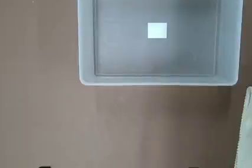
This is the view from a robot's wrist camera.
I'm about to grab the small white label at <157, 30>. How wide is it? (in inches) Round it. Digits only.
2

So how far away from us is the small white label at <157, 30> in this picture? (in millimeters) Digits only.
555

